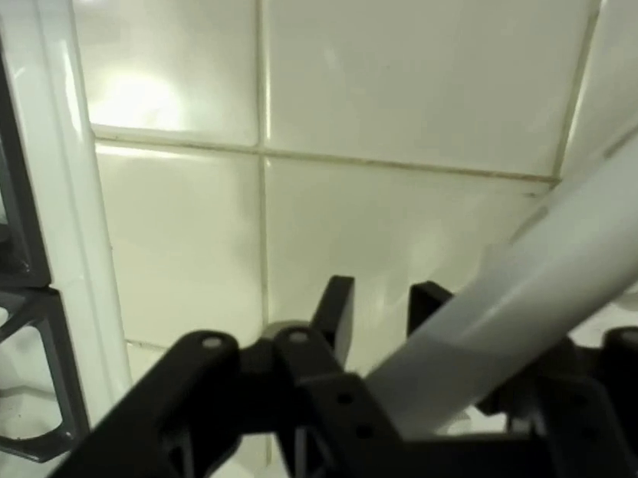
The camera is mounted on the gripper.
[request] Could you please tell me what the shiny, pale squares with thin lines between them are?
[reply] Glossy tiles
[request] How far does the spot near x=57, y=153 lie from the point of view of this shot? Use a full sentence.
[reply] The z-distance from the camera to the spot near x=57, y=153 is 25.9 centimetres.
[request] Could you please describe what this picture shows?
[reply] A black robot gripper with a long white rod-like object beside it is in front of pale glossy tiles, with a white edge and black frame-like parts on the left.
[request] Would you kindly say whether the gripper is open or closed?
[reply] The gripper appears to be open, with a gap between its fingertips.
[request] Measure how far point x=94, y=31 and point x=625, y=196 are from each other. Use a full sentence.
[reply] distance from point x=94, y=31 to point x=625, y=196 is roughly 20.5 centimetres
[request] Point x=140, y=162 or point x=625, y=196, which one's closer? Use a full sentence.
[reply] Looking at point x=625, y=196 and point x=140, y=162, the camera sits closer to point x=625, y=196.
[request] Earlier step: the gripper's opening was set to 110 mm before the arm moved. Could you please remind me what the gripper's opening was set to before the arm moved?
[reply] The gripper's opening was set to 110 mm.
[request] how far away is point x=390, y=258 from the camera in this shot
Use a full sentence.
[reply] Point x=390, y=258 appears at a camera distance of 23.4 centimetres.
